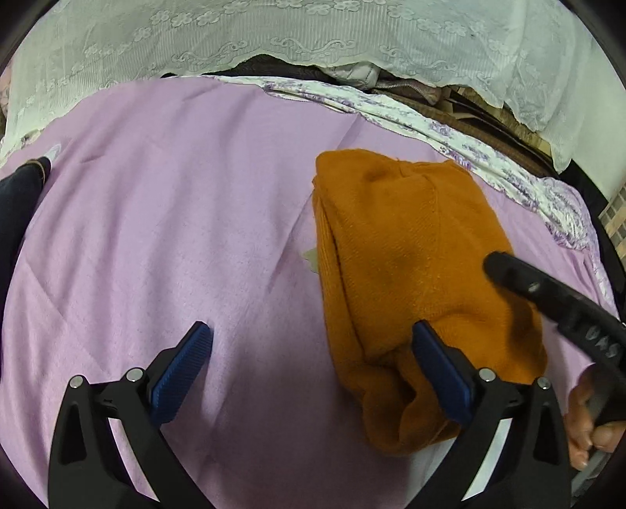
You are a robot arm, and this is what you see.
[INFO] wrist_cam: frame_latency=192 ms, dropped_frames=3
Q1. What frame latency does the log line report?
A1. 192 ms

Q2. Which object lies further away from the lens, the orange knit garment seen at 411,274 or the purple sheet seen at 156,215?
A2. The purple sheet.

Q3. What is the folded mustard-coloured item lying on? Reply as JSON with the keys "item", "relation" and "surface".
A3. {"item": "folded mustard-coloured garment", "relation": "on", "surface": "light purple cloth"}

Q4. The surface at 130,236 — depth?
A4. About 12.9 centimeters.

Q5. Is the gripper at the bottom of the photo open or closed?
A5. It is open.

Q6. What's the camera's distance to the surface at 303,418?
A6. About 9.3 centimeters.

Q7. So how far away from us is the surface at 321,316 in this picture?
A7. About 12.9 centimeters.

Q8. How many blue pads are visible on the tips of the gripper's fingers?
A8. There are two blue pads.

